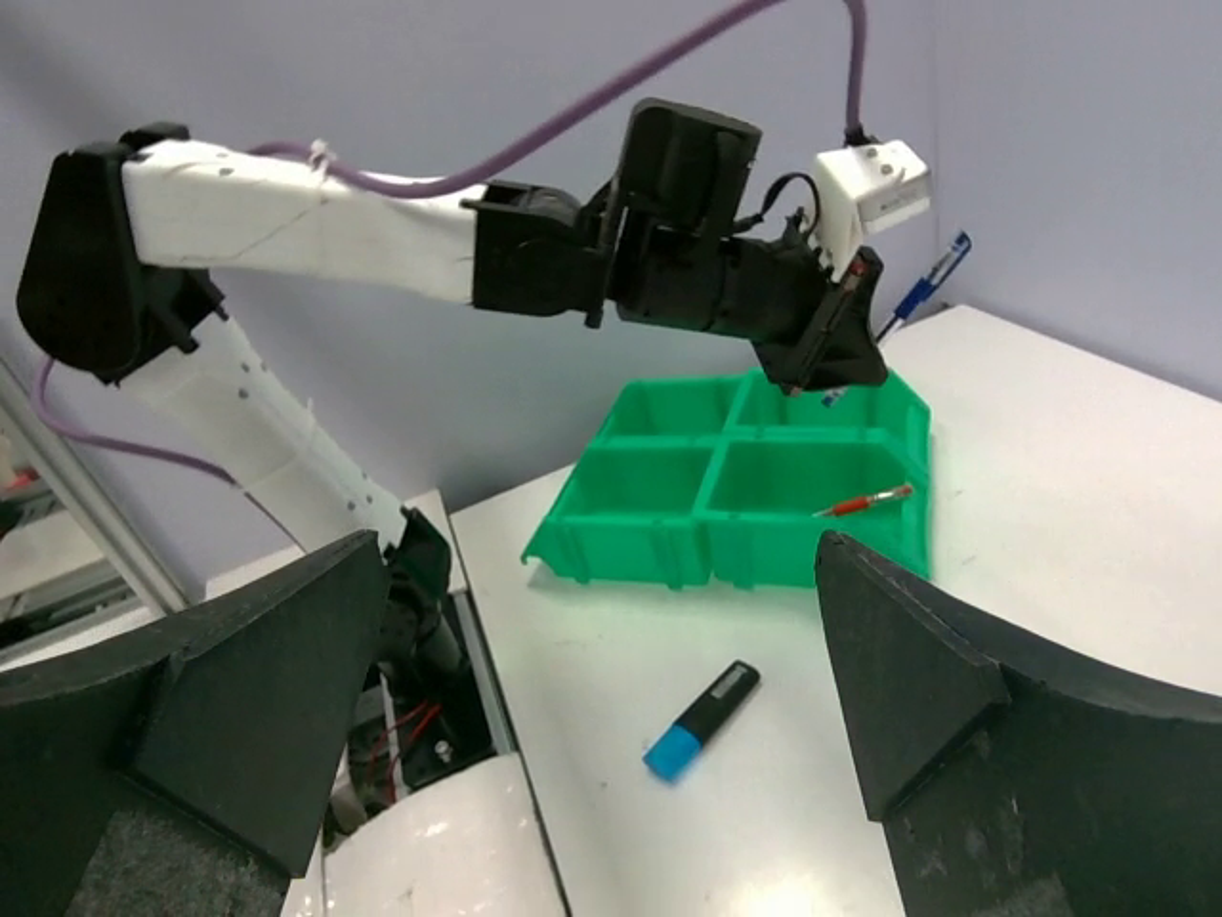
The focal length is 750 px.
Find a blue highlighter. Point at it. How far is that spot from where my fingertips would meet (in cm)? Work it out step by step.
Where the fingertips would meet: pixel (597, 549), depth ≈ 14.9 cm
Blue highlighter: pixel (711, 711), depth ≈ 51.8 cm
Forward = object depth - fingertip depth = 51.8 - 14.9 = 36.9 cm
Right of the fingertips ≈ 6.4 cm
Down from the fingertips ≈ 16.0 cm
Straight-line distance = √(forward² + right² + down²) = √(36.9² + 6.4² + 16.0²) = 40.7 cm
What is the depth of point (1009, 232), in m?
0.858
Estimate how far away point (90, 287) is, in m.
0.387
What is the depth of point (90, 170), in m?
0.360
